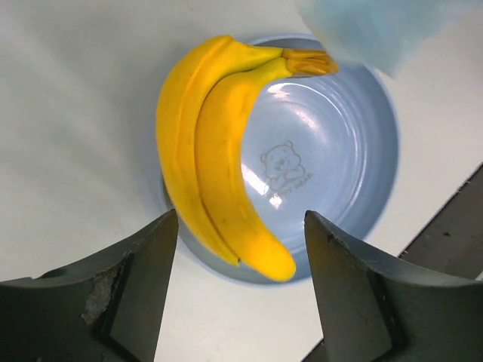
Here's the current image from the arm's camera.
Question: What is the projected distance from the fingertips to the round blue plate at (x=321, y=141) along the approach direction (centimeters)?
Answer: around 10.2 centimeters

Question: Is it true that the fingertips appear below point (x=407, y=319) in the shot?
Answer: no

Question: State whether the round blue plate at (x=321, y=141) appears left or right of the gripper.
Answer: right

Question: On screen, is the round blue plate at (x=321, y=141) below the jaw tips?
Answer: no

